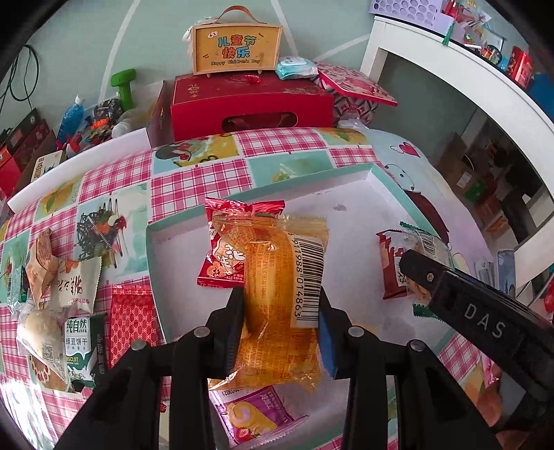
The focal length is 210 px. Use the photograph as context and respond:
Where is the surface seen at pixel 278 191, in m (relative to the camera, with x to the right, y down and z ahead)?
(0.003, -0.050, 0.227)

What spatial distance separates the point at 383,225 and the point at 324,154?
0.129 meters

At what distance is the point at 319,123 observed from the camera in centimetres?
40.2

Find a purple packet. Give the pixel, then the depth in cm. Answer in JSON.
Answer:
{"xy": [249, 412], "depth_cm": 10.5}

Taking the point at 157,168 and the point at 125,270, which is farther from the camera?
the point at 157,168

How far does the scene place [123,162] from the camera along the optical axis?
0.236 metres

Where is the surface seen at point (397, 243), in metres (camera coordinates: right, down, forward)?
(0.124, 0.005, 0.193)

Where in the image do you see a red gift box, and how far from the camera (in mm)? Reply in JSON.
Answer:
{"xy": [249, 100], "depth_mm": 330}

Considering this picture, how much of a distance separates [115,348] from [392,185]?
36.1 cm

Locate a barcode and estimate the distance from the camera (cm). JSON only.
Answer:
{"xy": [307, 281], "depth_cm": 9.5}

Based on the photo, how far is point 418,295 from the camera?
0.114m

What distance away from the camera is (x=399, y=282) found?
0.172m

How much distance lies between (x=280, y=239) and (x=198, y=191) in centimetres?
16.9

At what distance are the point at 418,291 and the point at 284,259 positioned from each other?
3.80 inches

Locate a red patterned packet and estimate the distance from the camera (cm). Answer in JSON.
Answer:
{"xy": [131, 322], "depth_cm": 14.7}

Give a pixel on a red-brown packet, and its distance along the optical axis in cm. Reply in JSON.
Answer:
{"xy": [391, 266], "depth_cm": 18.7}

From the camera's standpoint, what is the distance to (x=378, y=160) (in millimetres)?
309

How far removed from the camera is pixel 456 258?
0.721 ft

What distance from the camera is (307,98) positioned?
0.360 m

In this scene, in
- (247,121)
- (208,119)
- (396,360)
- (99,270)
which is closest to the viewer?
(396,360)

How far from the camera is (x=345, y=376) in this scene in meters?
0.062

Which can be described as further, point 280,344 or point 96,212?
point 96,212

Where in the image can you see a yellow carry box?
(237, 48)
